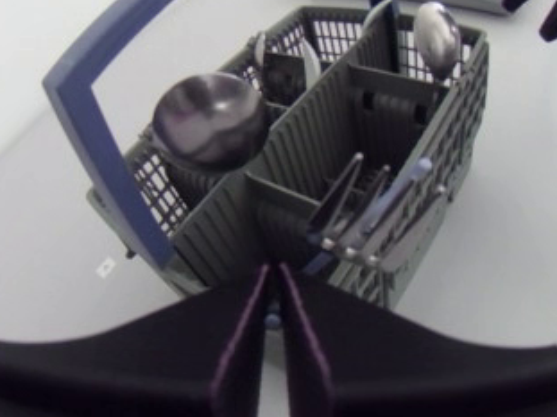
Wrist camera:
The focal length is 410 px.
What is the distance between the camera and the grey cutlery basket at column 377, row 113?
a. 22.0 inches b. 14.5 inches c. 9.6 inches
c

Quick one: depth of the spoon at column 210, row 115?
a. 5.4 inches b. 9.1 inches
a

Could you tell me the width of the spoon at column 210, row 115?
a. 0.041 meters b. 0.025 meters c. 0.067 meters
a

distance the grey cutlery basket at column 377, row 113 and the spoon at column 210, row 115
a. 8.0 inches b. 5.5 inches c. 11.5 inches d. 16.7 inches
b

